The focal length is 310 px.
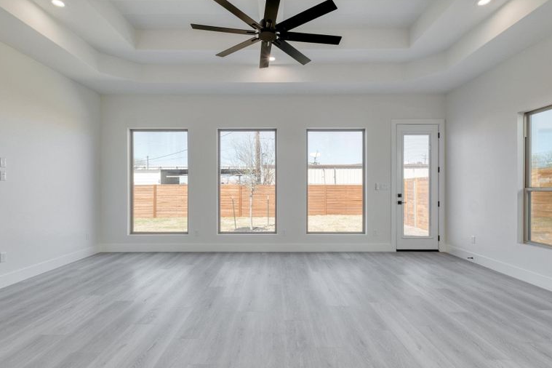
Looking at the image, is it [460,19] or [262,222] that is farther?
[262,222]

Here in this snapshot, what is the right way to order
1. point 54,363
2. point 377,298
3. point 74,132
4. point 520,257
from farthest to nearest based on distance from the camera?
point 74,132 > point 520,257 > point 377,298 > point 54,363

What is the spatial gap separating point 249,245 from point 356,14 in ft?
13.2

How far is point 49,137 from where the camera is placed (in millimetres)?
4390

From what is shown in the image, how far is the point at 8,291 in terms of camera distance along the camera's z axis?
134 inches

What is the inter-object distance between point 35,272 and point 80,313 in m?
1.90

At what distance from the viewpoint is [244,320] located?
2.68m

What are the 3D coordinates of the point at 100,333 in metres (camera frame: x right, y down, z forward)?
(-1.39, 1.19, 2.39)

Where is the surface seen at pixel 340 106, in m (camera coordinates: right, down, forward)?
(1.18, -1.44, 5.88)

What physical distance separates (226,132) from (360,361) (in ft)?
15.4

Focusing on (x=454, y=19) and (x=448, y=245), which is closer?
(x=454, y=19)

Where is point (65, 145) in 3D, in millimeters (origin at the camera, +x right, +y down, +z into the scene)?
(-3295, -608, 4764)

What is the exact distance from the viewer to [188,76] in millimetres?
5070

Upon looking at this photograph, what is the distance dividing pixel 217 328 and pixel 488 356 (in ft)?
6.45

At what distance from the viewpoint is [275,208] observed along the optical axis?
5.87 m

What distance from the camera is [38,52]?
392cm

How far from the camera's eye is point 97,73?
15.1 ft

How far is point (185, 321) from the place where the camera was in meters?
2.65

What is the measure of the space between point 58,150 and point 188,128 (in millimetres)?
2109

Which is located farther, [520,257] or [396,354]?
[520,257]

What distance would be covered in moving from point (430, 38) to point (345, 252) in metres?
3.58

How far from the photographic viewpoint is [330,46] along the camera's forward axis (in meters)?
4.46

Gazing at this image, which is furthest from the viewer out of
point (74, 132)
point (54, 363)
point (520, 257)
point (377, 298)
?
point (74, 132)
